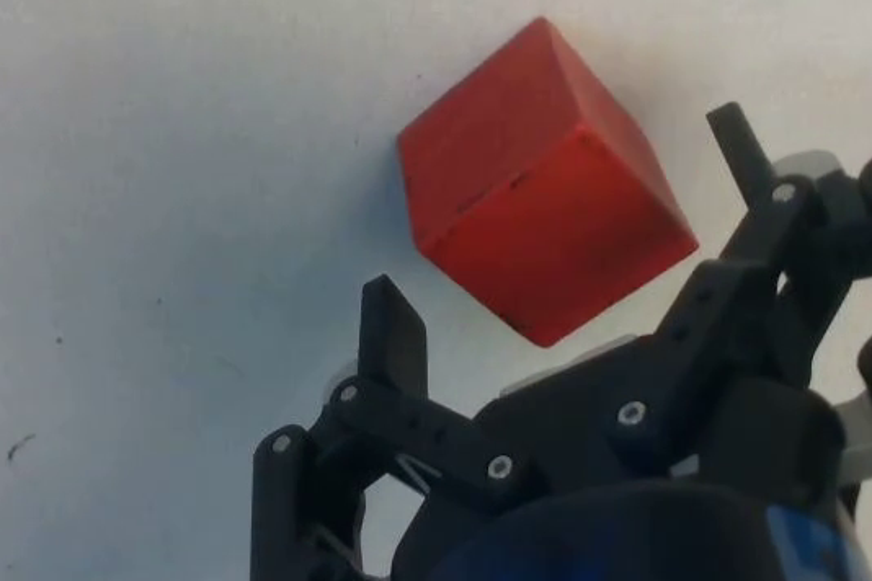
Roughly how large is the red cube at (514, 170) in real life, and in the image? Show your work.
Actual span ≈ 6.9 cm
Endpoints: (447, 91), (621, 297)
Span in pixels = √((621 - 447)² + (297 - 91)²) = 270 px
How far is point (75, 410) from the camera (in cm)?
32.2
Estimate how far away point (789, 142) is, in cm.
28.0
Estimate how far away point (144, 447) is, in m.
0.339
